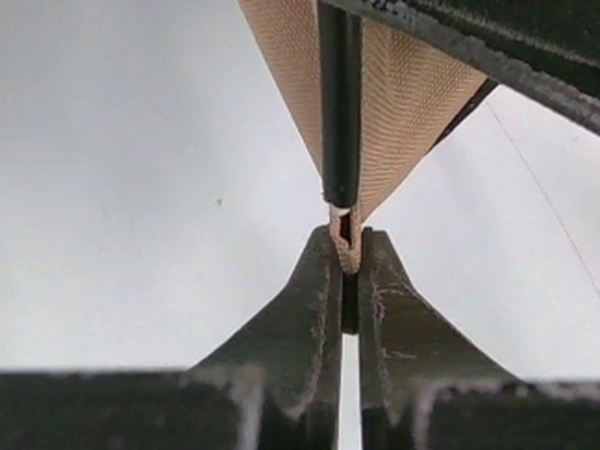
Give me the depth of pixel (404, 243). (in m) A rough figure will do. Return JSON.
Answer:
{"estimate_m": 0.33}
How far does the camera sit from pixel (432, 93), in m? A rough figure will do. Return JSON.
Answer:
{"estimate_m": 0.12}
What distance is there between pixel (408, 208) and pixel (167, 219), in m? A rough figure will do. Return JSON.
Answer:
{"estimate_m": 0.11}
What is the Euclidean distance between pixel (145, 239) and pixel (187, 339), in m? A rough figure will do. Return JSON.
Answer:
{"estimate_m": 0.04}
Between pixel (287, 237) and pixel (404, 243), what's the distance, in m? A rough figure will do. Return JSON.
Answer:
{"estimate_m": 0.06}
